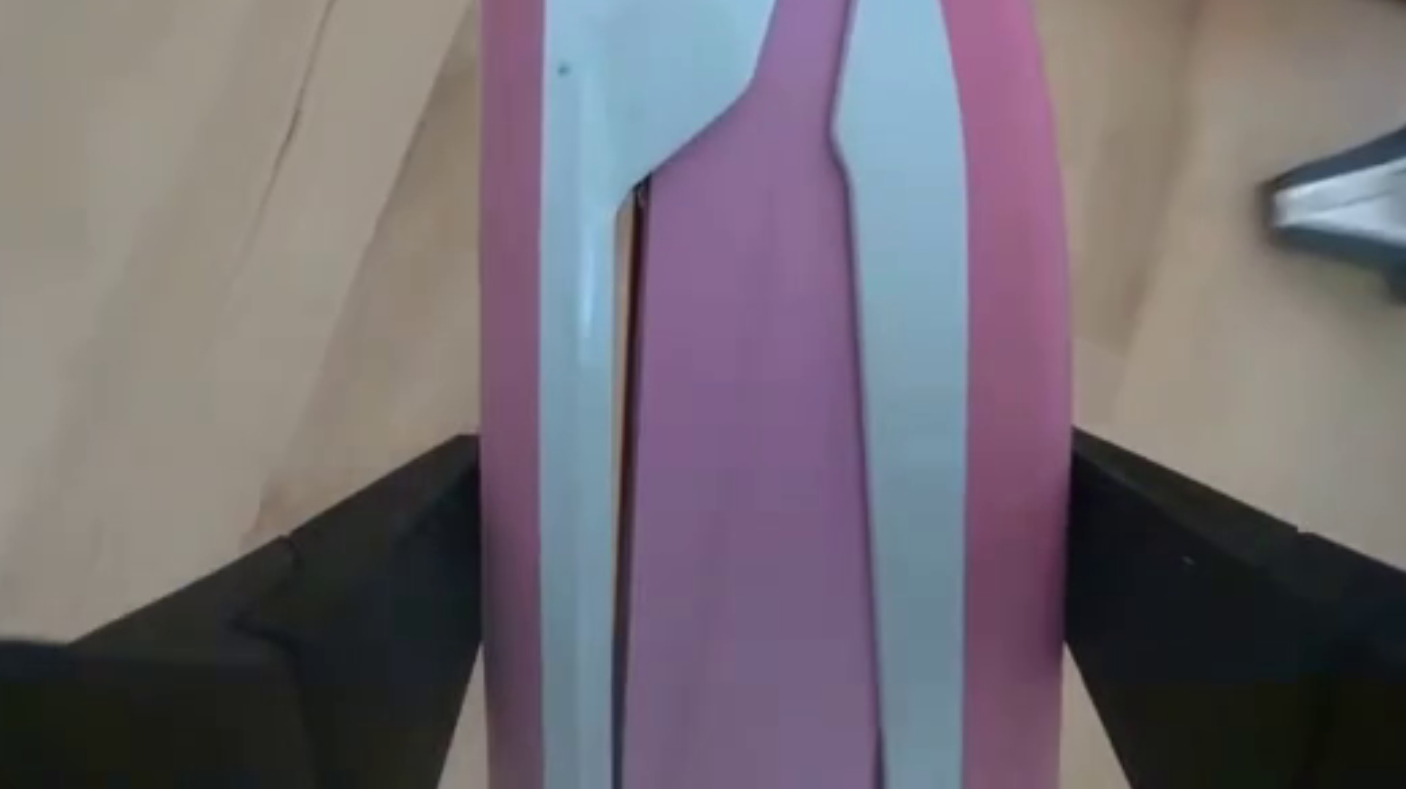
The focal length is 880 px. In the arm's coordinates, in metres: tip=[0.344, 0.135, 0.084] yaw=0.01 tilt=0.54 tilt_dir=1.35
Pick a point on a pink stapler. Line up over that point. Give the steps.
Pink stapler: pixel (774, 544)
Where the gripper would land: (769, 459)
Offset right in the image ≈ -0.005 m
Offset up in the image ≈ -0.008 m
Image right, in the arm's axes = (cos(yaw), sin(yaw)) = (cos(0.01), sin(0.01)) = (1.000, 0.010)
Image up, in the arm's axes = (-sin(yaw), cos(yaw)) = (-0.010, 1.000)
Move = offset right * image right + offset up * image up = -0.005 * (1.000, 0.010) + (-0.008) * (-0.010, 1.000) = (-0.005, -0.008) m
Target = tip + move = (0.344, 0.135) + (-0.005, -0.008) = (0.339, 0.127) m
Length of the move = sqrt((-0.005)^2 + (-0.008)^2) = 0.009 m
Lined up before the move (within 0.02 m)? 0.009 < 0.02, so yes
